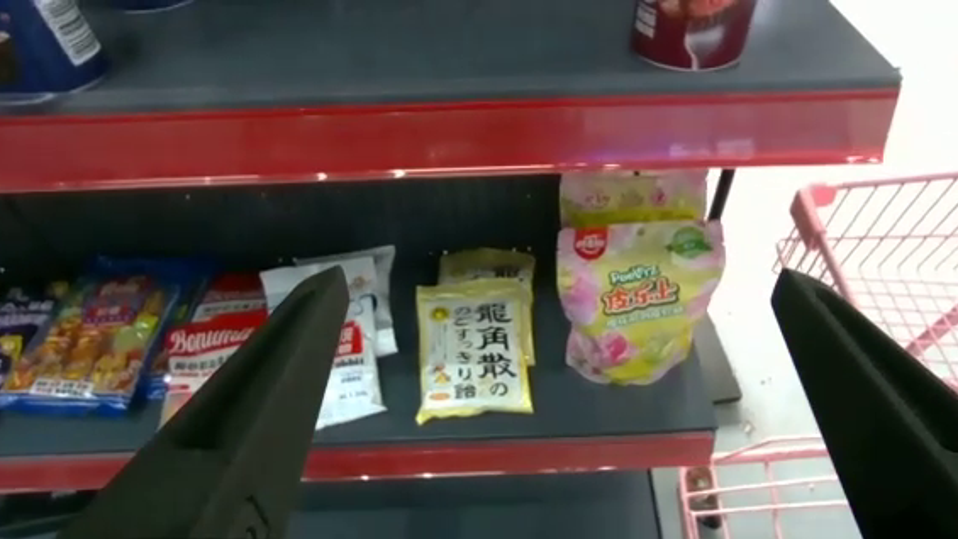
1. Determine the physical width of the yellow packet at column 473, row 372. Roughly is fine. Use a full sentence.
Measured across, the yellow packet at column 473, row 372 comes to 5 in.
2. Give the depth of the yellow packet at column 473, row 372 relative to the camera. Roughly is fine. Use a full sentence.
The yellow packet at column 473, row 372 lies at roughly 26 in from the camera.
